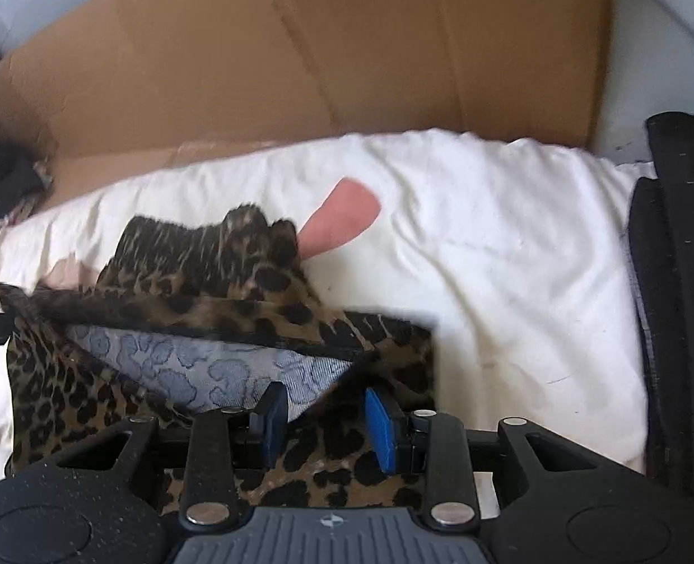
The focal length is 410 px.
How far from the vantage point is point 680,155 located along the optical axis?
214 mm

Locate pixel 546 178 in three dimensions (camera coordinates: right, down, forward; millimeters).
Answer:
(138, -72, 261)

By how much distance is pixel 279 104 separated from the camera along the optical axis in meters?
0.361

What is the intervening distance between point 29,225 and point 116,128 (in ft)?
0.562

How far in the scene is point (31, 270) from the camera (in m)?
0.363

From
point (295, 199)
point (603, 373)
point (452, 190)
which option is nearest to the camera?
point (603, 373)

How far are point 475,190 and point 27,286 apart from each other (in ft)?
1.436

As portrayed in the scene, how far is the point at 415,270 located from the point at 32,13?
1.904ft

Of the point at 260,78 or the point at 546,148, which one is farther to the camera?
the point at 260,78

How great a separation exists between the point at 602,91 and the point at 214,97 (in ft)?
1.149

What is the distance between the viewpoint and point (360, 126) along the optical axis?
14.07 inches

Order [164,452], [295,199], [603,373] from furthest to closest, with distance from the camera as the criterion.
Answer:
[295,199], [603,373], [164,452]

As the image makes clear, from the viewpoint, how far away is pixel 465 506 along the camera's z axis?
57 millimetres

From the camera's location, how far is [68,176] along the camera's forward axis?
51.6 centimetres

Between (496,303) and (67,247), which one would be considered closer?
(496,303)

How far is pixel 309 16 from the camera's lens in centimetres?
26.2

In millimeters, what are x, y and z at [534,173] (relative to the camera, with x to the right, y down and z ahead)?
(130, -76, 264)

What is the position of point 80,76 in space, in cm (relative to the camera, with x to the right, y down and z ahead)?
(-32.6, -25.9, 39.6)

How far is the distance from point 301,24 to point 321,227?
158mm

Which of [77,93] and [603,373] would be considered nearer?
[603,373]

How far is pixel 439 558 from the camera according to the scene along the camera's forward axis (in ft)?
0.150

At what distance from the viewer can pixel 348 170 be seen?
12.73 inches

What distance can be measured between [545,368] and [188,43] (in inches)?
15.21
